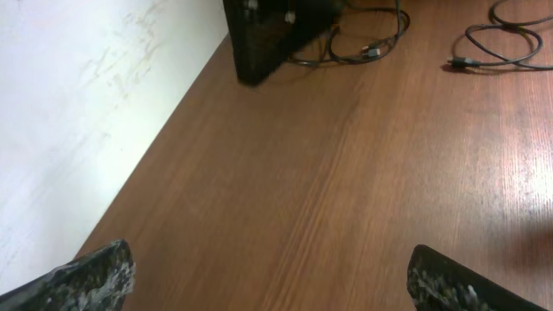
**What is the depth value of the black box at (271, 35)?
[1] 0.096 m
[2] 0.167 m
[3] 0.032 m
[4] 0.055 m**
2

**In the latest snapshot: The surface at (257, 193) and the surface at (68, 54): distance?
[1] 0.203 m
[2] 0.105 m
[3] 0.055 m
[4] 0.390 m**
4

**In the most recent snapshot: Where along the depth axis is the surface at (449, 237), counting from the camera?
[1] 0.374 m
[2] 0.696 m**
1

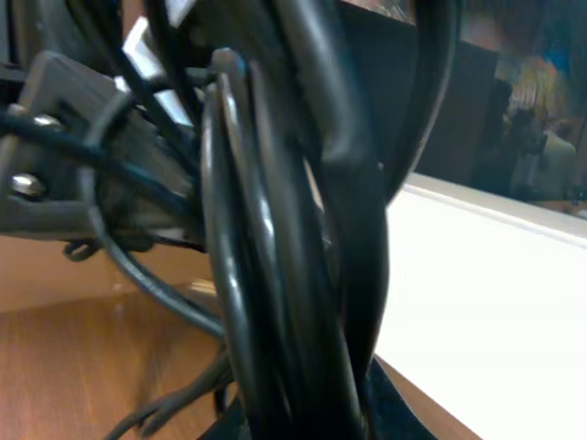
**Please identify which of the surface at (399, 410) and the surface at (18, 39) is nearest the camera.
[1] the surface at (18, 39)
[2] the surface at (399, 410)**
2

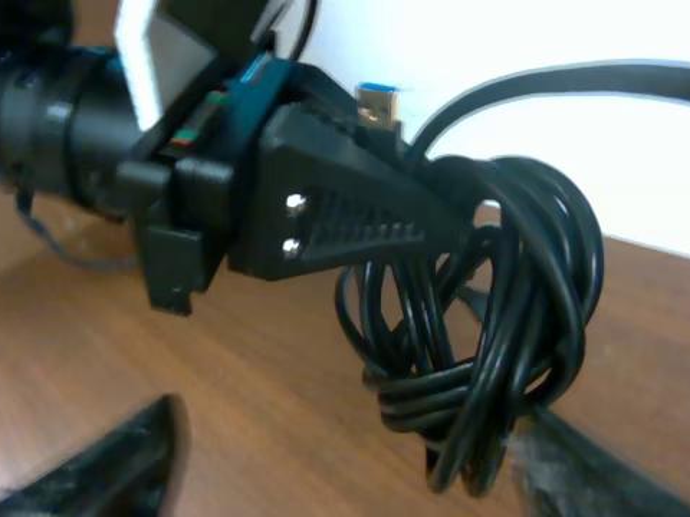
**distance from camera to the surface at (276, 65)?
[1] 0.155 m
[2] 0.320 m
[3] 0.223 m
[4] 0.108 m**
1

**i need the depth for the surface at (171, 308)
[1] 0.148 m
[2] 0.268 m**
1

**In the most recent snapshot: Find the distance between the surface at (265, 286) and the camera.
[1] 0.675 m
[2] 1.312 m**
1

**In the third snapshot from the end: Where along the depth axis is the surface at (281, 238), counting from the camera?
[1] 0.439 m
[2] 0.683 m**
1

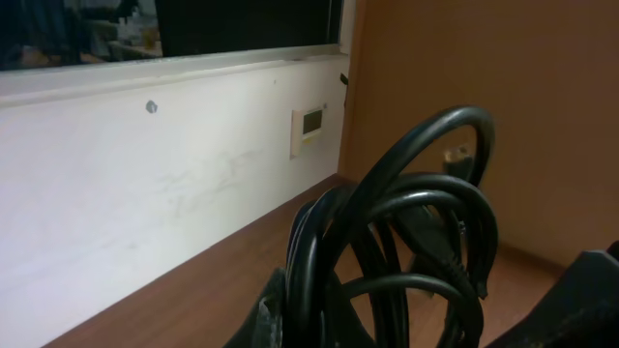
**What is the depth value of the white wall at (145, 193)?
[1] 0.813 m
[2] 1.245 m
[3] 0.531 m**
3

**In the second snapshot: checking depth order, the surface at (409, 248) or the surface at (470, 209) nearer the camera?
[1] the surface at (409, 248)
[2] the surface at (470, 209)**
2

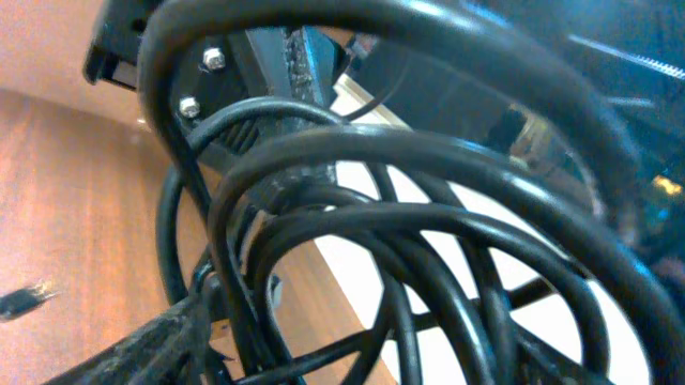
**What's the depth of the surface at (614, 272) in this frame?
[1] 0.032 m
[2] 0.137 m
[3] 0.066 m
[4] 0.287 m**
3

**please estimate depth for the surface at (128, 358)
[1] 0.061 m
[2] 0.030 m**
1

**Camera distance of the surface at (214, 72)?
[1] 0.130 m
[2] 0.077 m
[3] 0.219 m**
1

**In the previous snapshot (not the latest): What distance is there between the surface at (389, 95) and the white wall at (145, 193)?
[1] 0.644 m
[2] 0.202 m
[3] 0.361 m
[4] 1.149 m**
1

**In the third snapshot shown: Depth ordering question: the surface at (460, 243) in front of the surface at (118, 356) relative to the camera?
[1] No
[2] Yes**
2

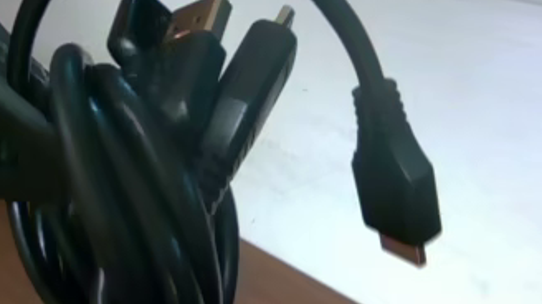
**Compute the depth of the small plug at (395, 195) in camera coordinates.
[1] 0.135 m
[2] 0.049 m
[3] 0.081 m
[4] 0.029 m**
1

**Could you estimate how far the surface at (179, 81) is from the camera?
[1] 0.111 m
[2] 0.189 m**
1

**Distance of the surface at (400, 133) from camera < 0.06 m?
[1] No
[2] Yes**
1

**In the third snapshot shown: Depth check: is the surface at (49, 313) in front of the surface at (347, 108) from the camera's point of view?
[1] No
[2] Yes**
1

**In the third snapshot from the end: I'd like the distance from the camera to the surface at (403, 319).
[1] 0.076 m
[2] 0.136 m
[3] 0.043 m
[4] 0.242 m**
2

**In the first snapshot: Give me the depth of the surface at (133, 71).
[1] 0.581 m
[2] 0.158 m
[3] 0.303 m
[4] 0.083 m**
1

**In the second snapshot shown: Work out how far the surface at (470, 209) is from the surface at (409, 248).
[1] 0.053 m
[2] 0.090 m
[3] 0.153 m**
3

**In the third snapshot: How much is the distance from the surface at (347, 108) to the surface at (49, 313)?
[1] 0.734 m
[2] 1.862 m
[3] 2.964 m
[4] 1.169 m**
1

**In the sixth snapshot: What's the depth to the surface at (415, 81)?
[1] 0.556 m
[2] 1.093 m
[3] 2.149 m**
1

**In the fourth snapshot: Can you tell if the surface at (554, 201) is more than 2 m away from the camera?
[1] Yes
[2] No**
2

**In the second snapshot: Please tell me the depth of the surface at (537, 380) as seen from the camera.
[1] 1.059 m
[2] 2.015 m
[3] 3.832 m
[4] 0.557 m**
4

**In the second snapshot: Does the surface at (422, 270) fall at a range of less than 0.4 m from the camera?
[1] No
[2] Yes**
1

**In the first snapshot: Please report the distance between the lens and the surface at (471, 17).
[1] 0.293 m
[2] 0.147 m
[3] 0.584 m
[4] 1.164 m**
3

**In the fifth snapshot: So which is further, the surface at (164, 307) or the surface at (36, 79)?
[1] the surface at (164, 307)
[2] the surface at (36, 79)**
2

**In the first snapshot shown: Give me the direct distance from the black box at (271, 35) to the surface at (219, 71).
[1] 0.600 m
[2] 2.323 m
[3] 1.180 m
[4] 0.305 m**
1

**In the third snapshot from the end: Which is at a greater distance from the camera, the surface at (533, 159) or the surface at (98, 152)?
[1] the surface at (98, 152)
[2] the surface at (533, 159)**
2

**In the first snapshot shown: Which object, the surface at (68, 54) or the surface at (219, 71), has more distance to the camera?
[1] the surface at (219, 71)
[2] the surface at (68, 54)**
1

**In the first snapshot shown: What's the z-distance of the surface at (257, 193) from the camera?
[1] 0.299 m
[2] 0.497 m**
2

